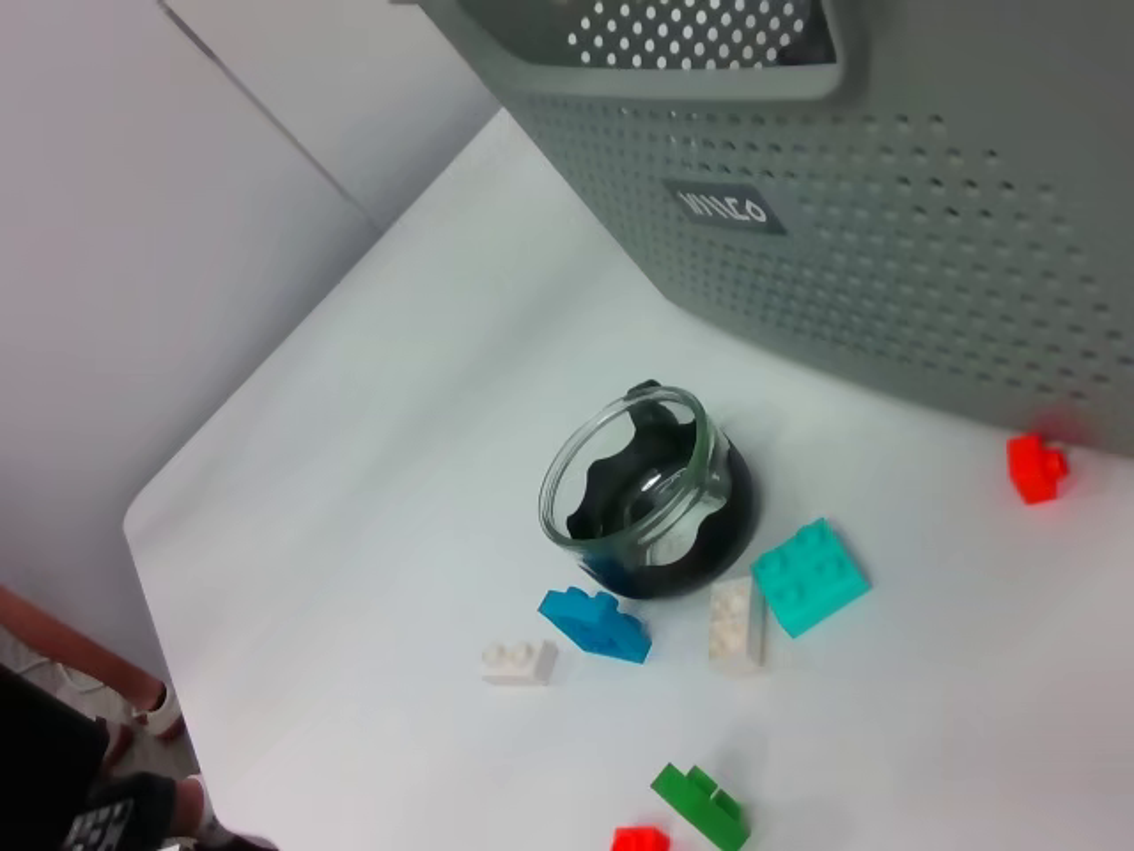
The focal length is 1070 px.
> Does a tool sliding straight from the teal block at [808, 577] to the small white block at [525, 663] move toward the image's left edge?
yes
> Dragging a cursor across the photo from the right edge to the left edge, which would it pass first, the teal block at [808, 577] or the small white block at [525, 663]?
the teal block
